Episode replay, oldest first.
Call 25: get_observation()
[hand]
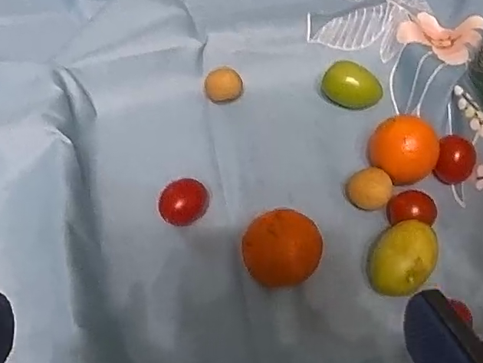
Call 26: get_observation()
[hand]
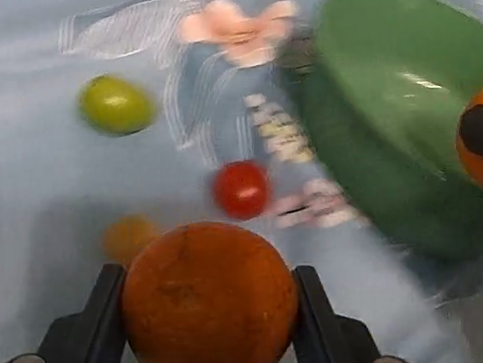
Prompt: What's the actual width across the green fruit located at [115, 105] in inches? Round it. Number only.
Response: 2

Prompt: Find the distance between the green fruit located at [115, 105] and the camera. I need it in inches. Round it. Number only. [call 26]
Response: 10

